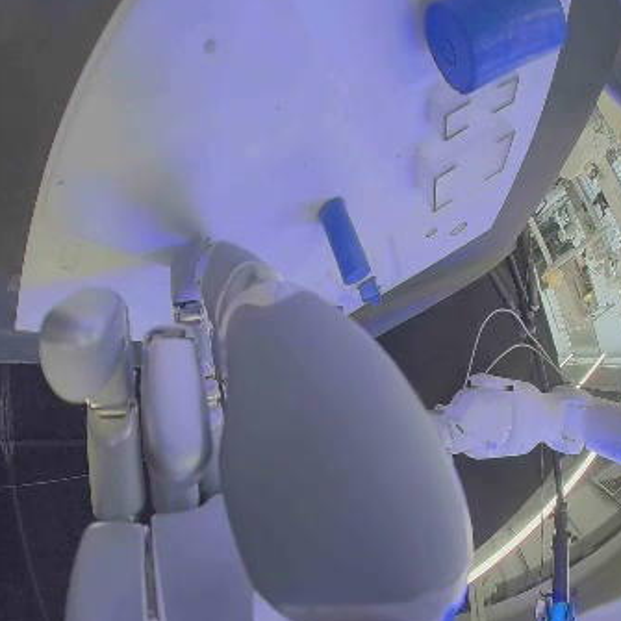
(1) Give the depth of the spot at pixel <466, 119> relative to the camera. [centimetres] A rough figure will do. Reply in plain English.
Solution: In camera coordinates, the spot at pixel <466, 119> has a depth of 11 centimeters.
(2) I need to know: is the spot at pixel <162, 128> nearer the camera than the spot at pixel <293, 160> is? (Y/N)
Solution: Y.
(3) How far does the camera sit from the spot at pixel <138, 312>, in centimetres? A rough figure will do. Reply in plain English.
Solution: In camera coordinates, the spot at pixel <138, 312> has a depth of 16 centimeters.
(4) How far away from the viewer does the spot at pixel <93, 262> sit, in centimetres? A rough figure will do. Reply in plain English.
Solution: Relative to the camera, the spot at pixel <93, 262> sits at a depth of 11 centimeters.
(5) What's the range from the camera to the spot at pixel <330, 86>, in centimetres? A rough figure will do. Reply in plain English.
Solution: The z-distance from the camera to the spot at pixel <330, 86> is 9 centimeters.
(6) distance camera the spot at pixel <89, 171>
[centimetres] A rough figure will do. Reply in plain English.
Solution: The spot at pixel <89, 171> appears at a camera distance of 7 centimeters.
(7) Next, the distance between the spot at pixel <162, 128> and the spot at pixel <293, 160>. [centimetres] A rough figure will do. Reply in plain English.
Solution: Straight-line distance, the spot at pixel <162, 128> to the spot at pixel <293, 160>: 6 centimeters.
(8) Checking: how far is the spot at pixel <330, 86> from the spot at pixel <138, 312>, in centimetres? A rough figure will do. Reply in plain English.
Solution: The vector from the spot at pixel <330, 86> to the spot at pixel <138, 312> has a length of 18 centimeters.
